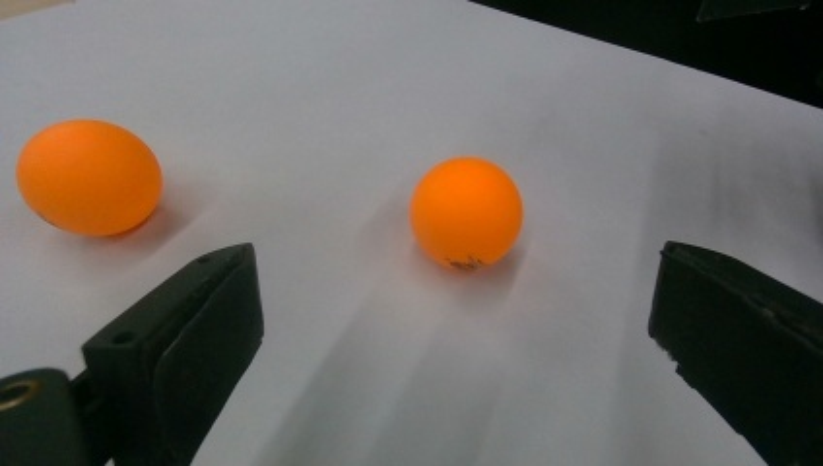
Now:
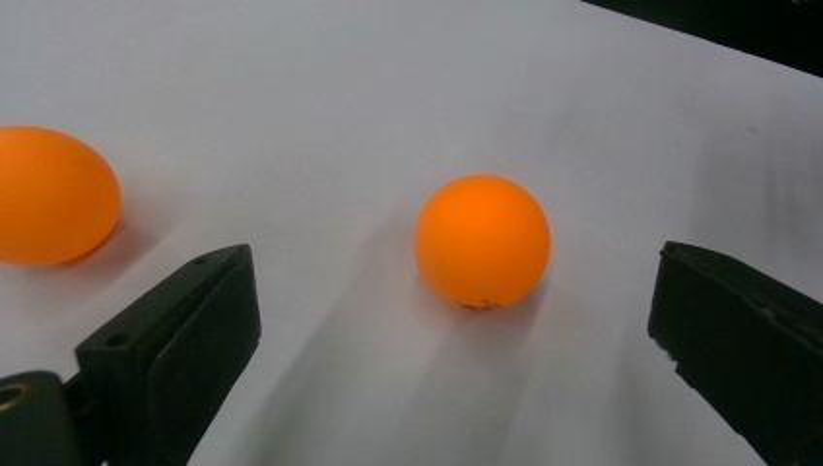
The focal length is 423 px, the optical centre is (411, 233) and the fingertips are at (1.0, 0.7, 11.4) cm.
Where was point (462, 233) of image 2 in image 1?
[451, 201]
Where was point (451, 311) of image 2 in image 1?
[443, 275]
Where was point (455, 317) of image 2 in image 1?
[446, 280]
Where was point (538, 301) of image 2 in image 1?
[517, 268]
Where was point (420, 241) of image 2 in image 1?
[416, 214]
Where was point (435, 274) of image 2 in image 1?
[429, 237]
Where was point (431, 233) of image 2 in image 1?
[425, 203]
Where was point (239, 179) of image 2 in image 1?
[259, 172]
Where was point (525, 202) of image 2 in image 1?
[502, 178]
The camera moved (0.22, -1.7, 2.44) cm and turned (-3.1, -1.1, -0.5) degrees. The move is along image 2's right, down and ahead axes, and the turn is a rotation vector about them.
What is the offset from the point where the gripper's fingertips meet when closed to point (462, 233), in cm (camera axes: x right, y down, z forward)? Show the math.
In image 1: (451, 201)
Lens distortion: small
Without the rotation = (451, 201) rotated by (3.1, 1.1, 0.5) degrees = (460, 178)
Disparity in y = 178 − 233 = -55 px
Pixels from centre = 178 − 233 = -55 px
Depth = (focal length × move down − pixels from centre × move ahead) / disparity = (423 × (-1.7) − (-55) × 2.44) / (-55) = (-719.1 − (-134.2)) / (-55) = -584.9 / (-55) = 10.6 cm
Right of the camera = (x − centre x) × depth / focal length = (462 − 411) × 10.6 / 423 = 1.3 cm
Down from the camera = (y − centre y) × depth / focal length = (233 − 233) × 10.6 / 423 = 0.0 cm
From the fingertips = (right, down, depth) − fingertips = (1.3, 0.0, 10.6) − (1.0, 0.7, 11.4) = (0.3, -0.7, -0.8) cm
If I closed now, would that point be between the fingertips? yes
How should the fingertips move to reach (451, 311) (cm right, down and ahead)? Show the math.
In image 1: (443, 275)
Lens distortion: small
Without the rotation = (443, 275) rotated by (3.1, 1.1, 0.5) degrees = (451, 252)
Disparity in y = 252 − 311 = -59 px
Pixels from centre = 252 − 233 = 19 px
Depth = (focal length × move down − pixels from centre × move ahead) / disparity = (423 × (-1.7) − 19 × 2.44) / (-59) = (-719.1 − 46.36) / (-59) = -765.46 / (-59) = 13.0 cm
Right of the camera = (x − centre x) × depth / focal length = (451 − 411) × 13.0 / 423 = 1.2 cm
Down from the camera = (y − centre y) × depth / focal length = (311 − 233) × 13.0 / 423 = 2.4 cm
From the fingertips = (right, down, depth) − fingertips = (1.2, 2.4, 13.0) − (1.0, 0.7, 11.4) = (0.2, 1.7, 1.6) cm
If I closed now, would that point be between the fingertips? no
